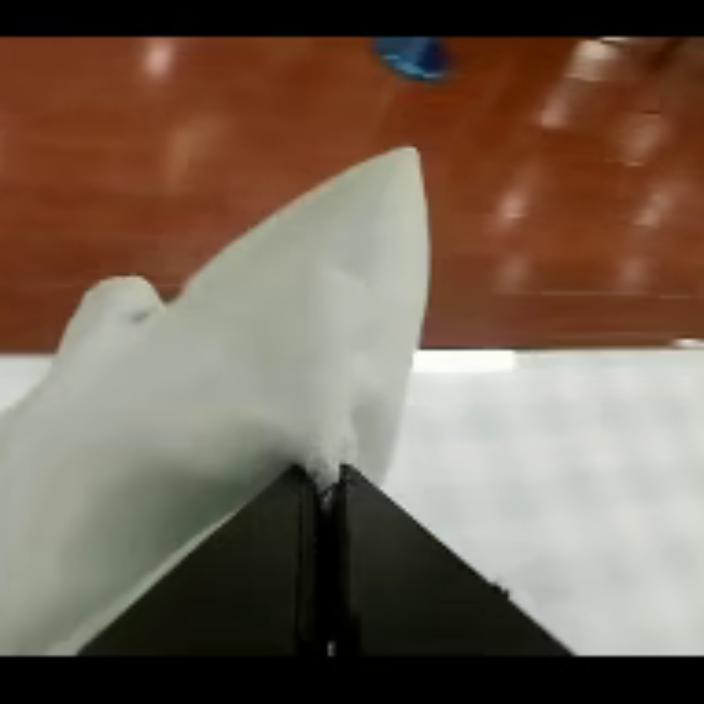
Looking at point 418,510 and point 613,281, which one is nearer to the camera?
point 418,510

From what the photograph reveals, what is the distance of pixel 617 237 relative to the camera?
1064mm

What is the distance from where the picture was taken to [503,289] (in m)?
0.93

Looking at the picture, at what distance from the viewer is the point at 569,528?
0.78 metres

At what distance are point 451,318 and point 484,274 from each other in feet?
0.28

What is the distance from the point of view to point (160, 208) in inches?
31.79

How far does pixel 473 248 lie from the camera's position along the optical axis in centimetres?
95.1

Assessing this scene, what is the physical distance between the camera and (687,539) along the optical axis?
828 mm

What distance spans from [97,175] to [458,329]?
0.37 m

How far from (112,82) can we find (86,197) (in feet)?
0.53

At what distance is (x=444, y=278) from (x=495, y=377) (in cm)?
12.1

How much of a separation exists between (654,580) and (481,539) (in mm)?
172

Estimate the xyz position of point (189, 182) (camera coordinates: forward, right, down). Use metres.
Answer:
(0.839, -0.154, -0.161)

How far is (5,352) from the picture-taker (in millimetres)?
663

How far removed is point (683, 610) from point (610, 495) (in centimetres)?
11.5

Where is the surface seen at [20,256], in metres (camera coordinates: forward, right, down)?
(0.717, -0.270, -0.078)

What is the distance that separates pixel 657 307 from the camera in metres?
1.01

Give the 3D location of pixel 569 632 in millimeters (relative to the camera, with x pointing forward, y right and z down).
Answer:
(720, 177, 228)

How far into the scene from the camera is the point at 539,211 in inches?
40.80

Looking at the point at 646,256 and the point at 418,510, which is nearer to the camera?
the point at 418,510
